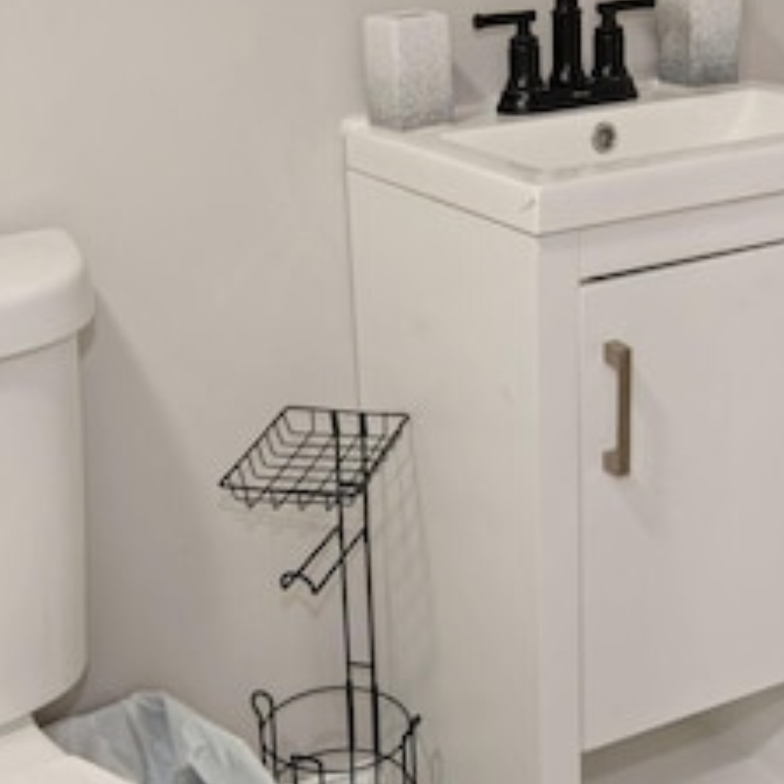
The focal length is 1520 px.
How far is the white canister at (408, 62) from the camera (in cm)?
146.2
